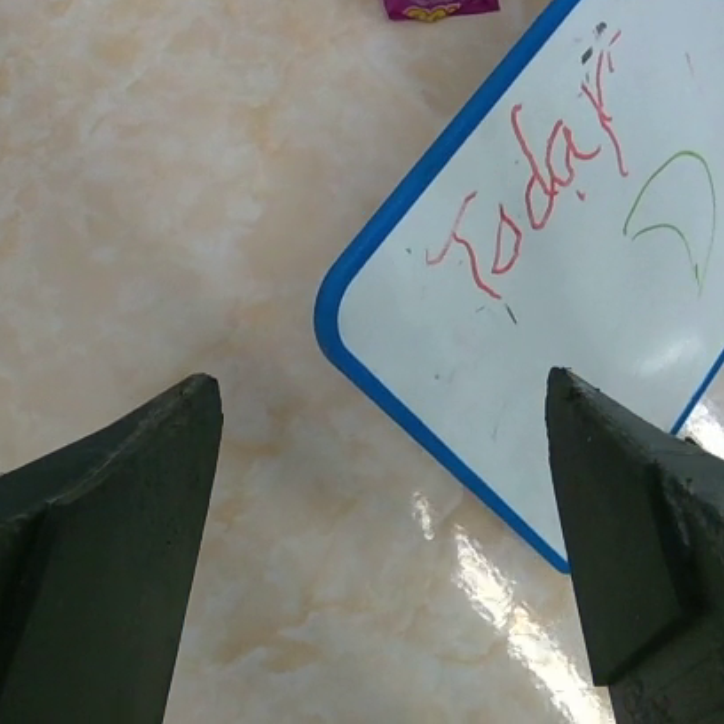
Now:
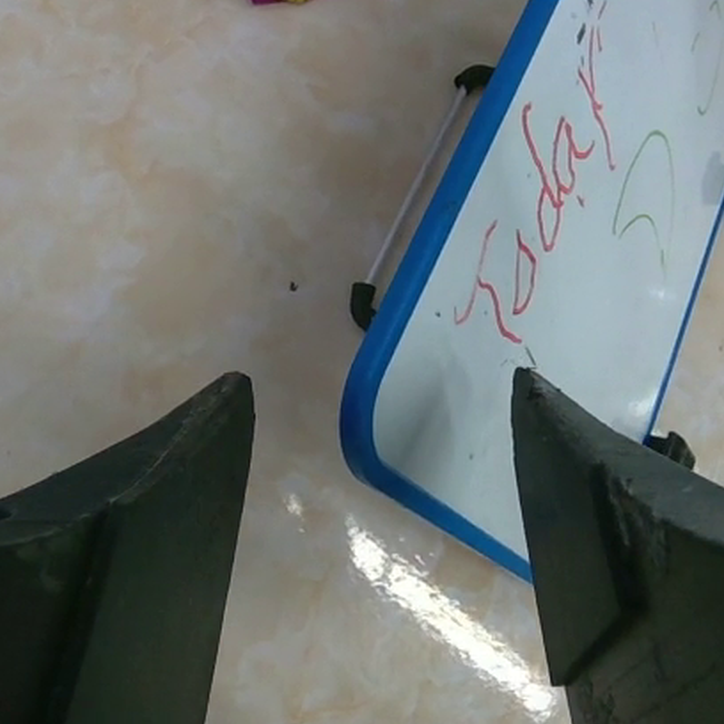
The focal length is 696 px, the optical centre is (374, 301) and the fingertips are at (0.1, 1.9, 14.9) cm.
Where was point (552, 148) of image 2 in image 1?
[546, 144]
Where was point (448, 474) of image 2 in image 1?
[409, 384]
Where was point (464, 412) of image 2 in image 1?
[431, 337]
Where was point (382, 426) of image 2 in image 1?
[347, 323]
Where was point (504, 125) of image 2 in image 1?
[489, 117]
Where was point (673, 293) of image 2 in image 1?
[712, 308]
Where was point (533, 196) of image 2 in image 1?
[520, 179]
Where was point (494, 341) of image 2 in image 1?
[469, 289]
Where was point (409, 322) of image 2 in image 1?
[378, 248]
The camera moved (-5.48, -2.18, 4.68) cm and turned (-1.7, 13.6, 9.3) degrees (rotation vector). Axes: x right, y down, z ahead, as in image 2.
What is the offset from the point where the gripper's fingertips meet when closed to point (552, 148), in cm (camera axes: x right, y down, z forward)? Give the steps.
Match in image 1: (546, 144)
Lens distortion: small
Corrected for the turn = (546, 144) rotated by (1.7, -13.6, -9.3) degrees = (350, 114)
Shift in x = 350 - 552 = -202 px
Pixels from centre = 350 - 374 = -24 px
Depth = (focal length * move right - pixels from centre * move ahead) / shift = (696 * (-5.48) - (-24) * 4.68) / (-202) = (-3814.08 - (-112.32)) / (-202) = -3701.76 / (-202) = 18.3 cm
Right of the camera = (x - centre x) * depth / focal length = (552 - 374) * 18.3 / 696 = 4.7 cm
Down from the camera = (y - centre y) * depth / focal length = (148 - 301) * 18.3 / 696 = -4.0 cm
From the fingertips = (right, down, depth) - fingertips = (4.7, -4.0, 18.3) - (0.1, 1.9, 14.9) = (4.6, -5.9, 3.4) cm
If I closed now, would that point be between the fingertips? no
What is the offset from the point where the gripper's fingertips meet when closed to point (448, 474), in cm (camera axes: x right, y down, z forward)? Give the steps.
Match in image 1: (409, 384)
Lens distortion: small
Corrected for the turn = (409, 384) rotated by (1.7, -13.6, -9.3) degrees = (255, 371)
Shift in x = 255 - 448 = -193 px
Pixels from centre = 255 - 374 = -119 px
Depth = (focal length * move right - pixels from centre * move ahead) / shift = (696 * (-5.48) - (-119) * 4.68) / (-193) = (-3814.08 - (-556.92)) / (-193) = -3257.16 / (-193) = 16.9 cm
Right of the camera = (x - centre x) * depth / focal length = (448 - 374) * 16.9 / 696 = 1.8 cm
Down from the camera = (y - centre y) * depth / focal length = (474 - 301) * 16.9 / 696 = 4.2 cm
From the fingertips = (right, down, depth) - fingertips = (1.8, 4.2, 16.9) - (0.1, 1.9, 14.9) = (1.7, 2.3, 2.0) cm
If I closed now, would that point be between the fingertips? no
